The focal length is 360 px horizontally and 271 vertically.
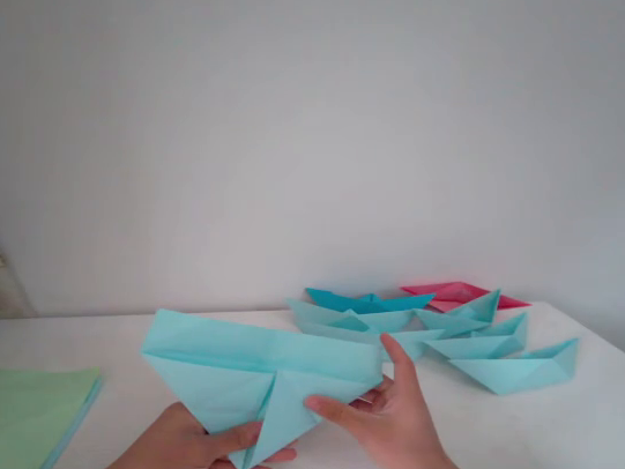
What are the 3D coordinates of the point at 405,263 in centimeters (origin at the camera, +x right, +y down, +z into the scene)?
(17.7, 7.7, 69.7)

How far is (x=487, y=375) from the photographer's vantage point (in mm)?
371

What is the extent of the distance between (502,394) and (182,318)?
361 mm

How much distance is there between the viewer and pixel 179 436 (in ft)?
0.714

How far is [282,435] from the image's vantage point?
0.805 ft

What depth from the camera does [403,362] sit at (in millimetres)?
294

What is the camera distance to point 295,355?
285mm

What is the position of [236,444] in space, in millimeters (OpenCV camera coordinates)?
(-57, 207, 230)

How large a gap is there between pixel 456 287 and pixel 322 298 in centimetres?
21.9

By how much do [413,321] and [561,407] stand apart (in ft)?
0.651

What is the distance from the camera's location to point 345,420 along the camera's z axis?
246mm

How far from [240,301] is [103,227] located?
12.59 inches

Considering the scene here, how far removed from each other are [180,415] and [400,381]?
0.594 feet

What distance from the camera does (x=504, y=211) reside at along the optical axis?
765 mm

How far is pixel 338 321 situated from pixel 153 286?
1.272ft

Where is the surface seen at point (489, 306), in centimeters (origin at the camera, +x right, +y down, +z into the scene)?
(24.8, 13.6, 50.1)

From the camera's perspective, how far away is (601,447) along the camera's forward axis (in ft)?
0.994

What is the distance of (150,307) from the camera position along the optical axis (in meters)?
0.642
